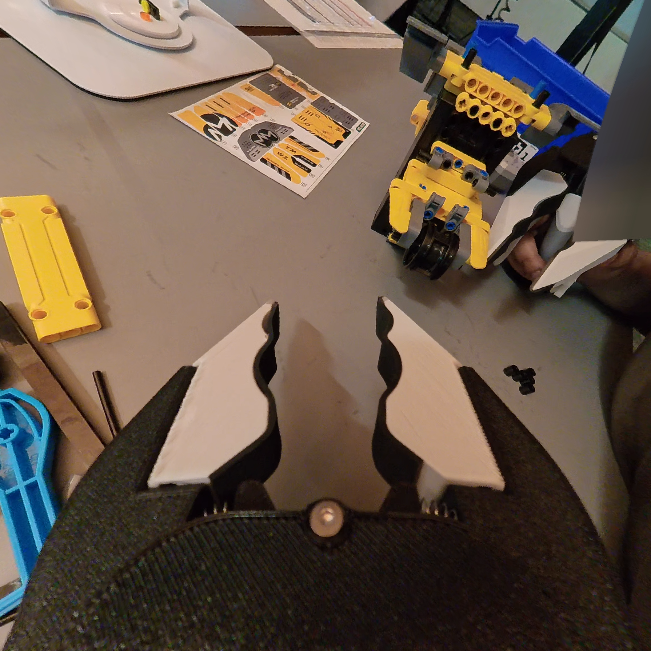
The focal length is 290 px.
The yellow toy vehicle near x=455, y=180 is at a depth of 19.1cm.
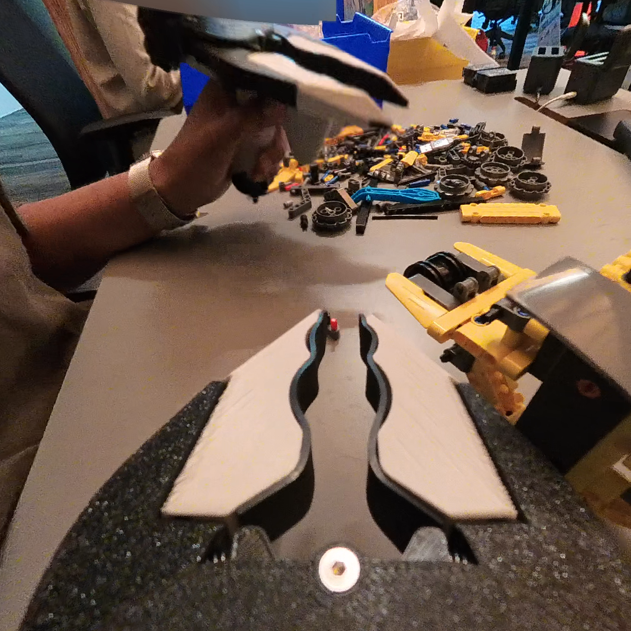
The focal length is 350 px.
The surface at x=49, y=308 is at a depth of 28.0cm.
